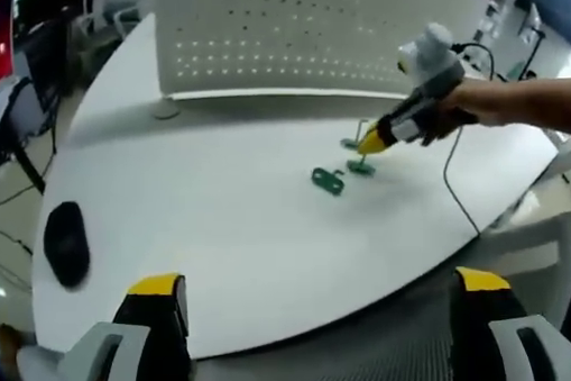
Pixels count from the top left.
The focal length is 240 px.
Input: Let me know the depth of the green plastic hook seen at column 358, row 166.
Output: 34.4 cm
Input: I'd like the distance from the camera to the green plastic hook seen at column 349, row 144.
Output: 38.0 cm
